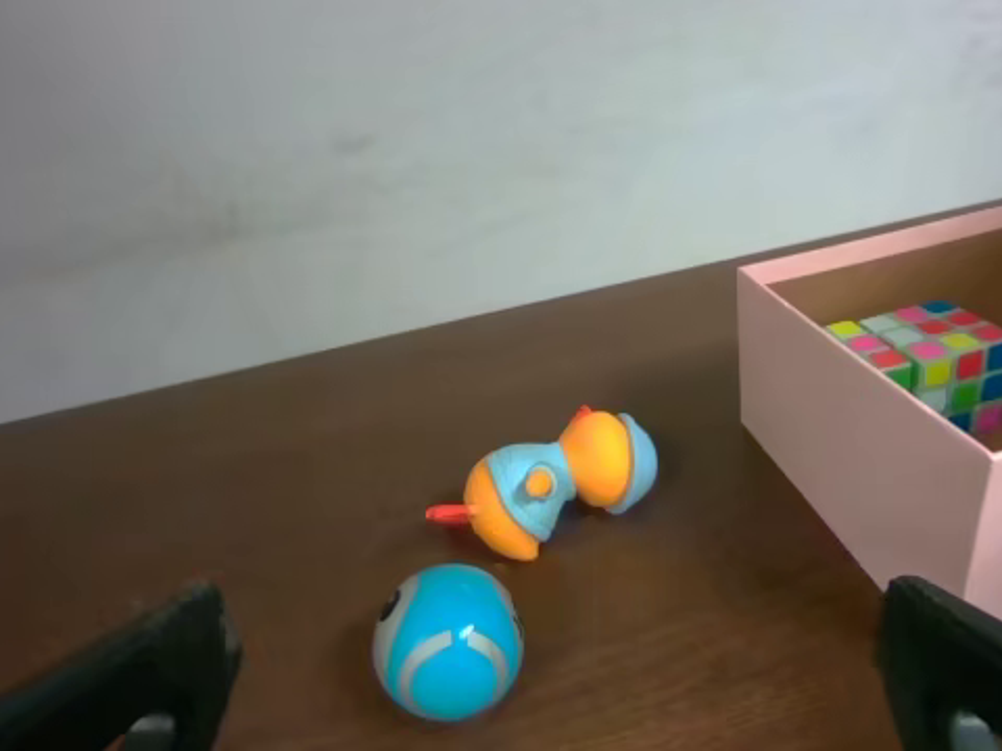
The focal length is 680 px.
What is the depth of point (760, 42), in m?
0.566
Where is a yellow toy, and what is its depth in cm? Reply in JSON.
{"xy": [593, 468], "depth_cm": 34.6}
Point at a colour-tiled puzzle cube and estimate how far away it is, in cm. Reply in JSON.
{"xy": [942, 351], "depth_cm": 34.8}
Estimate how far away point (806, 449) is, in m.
0.339
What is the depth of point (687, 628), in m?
0.297
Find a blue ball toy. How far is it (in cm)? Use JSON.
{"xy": [449, 628], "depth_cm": 25.0}
